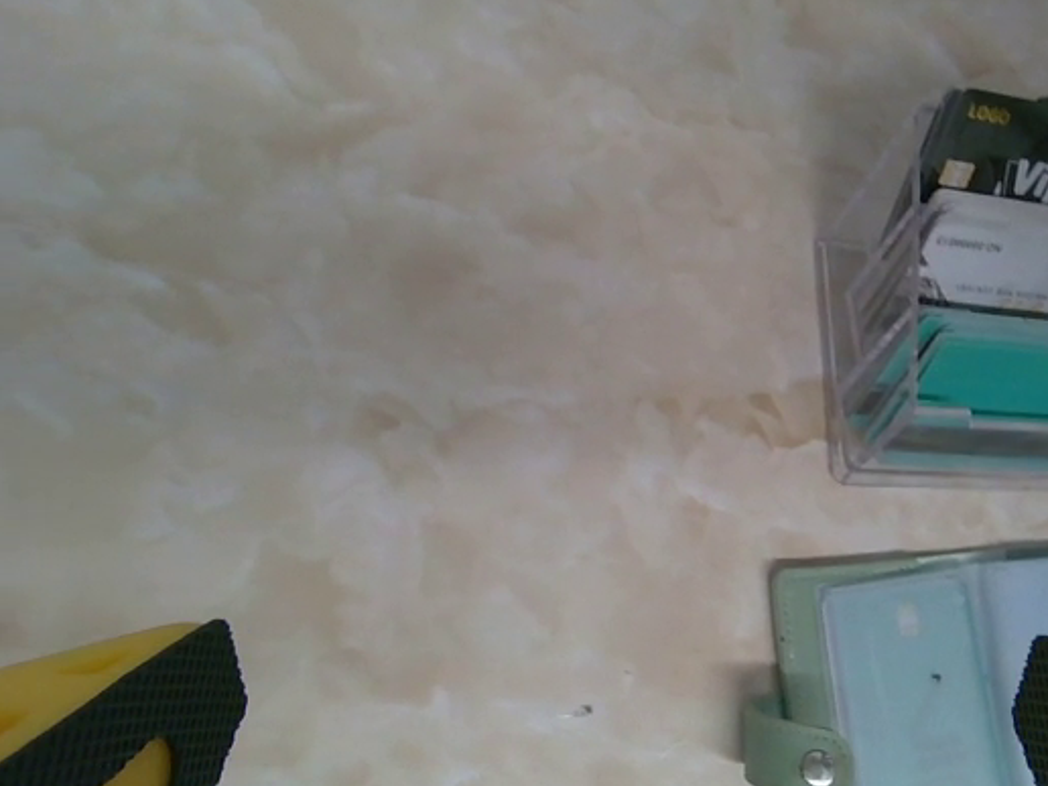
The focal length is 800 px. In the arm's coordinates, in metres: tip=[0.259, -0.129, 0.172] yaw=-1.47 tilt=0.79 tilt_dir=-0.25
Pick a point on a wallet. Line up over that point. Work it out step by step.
Wallet: at (888, 744)
Where the gripper would land: (455, 629)
Offset right in the picture ≈ 0.144 m
Offset up in the picture ≈ -0.038 m
Picture right, in the arm's axes = (cos(yaw), sin(yaw)) = (cos(-1.47), sin(-1.47)) = (0.101, -0.995)
Picture up, in the arm's axes = (-sin(yaw), cos(yaw)) = (0.995, 0.101)
Move = offset right × picture right + offset up × picture up = 0.144 × (0.101, -0.995) + (-0.038) × (0.995, 0.101) = (-0.023, -0.147) m
Goal = tip + move = (0.259, -0.129) + (-0.023, -0.147) = (0.236, -0.276) m
Length of the move = √((-0.023)² + (-0.147)²) = 0.149 m
Lined up to begin with (within 0.02 m)? 0.149 ≥ 0.02, so no
